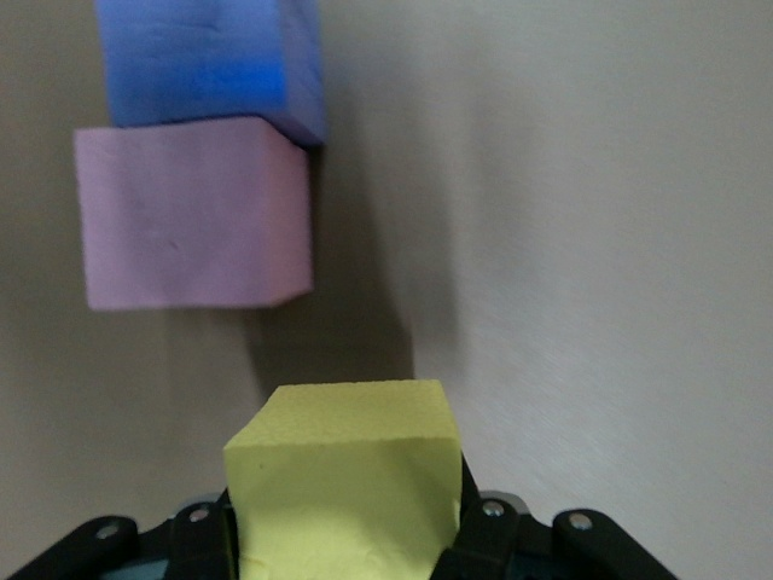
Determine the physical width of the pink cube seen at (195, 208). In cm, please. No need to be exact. 6 cm
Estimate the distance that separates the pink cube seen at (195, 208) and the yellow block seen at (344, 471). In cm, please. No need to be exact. 9 cm
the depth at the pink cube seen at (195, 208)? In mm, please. 148 mm
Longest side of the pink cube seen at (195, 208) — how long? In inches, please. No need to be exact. 3 in
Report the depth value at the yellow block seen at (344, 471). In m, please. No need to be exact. 0.11 m
